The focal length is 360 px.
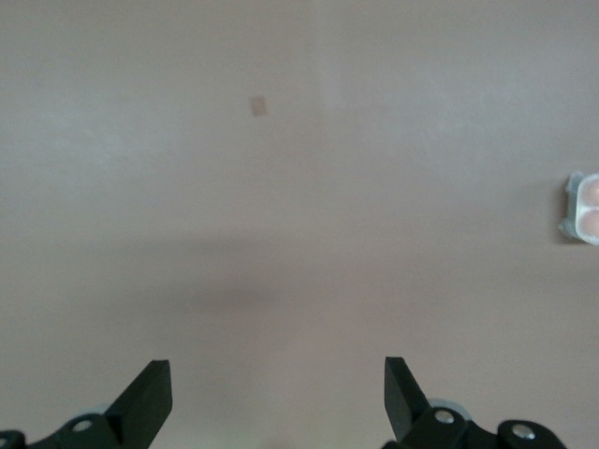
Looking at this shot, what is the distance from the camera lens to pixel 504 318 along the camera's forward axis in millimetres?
598

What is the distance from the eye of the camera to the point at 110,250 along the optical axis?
63.3 cm

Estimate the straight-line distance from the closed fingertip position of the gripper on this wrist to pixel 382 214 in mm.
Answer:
452

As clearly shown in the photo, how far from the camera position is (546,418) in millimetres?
621

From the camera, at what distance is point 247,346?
2.104 ft

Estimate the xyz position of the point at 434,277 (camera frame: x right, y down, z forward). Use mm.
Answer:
(218, 80, 596)

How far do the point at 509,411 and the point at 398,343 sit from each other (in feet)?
0.752

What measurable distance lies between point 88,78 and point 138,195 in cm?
20.4

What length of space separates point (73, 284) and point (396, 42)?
68.2 centimetres

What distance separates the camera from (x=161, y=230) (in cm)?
61.9

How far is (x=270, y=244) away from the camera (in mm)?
608

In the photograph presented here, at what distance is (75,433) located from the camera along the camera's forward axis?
3.91 inches

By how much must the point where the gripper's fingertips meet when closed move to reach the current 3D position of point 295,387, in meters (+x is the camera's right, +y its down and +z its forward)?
(-0.002, 0.223, 0.483)

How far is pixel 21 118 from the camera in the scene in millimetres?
607

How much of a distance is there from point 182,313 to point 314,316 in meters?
0.236

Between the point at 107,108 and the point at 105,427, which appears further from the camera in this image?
the point at 107,108

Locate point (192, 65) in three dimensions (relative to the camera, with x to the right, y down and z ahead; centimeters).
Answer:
(-17.4, -25.8, 57.1)

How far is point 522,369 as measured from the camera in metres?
0.609

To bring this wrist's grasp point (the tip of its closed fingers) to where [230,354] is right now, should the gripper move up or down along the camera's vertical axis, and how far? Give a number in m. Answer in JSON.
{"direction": "down", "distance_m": 0.164}

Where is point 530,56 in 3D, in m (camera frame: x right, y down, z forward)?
(0.337, -0.255, 0.531)

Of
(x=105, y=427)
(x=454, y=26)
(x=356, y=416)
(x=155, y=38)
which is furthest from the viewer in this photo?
(x=356, y=416)

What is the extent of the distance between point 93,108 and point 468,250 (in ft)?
2.158

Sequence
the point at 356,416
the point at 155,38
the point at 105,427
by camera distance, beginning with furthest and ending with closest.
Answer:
the point at 356,416
the point at 155,38
the point at 105,427

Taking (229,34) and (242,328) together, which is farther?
(242,328)

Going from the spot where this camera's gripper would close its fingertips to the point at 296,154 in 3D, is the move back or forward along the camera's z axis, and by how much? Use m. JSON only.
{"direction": "forward", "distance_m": 0.417}

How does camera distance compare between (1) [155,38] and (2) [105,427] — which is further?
(1) [155,38]

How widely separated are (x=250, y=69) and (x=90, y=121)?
28.2 cm
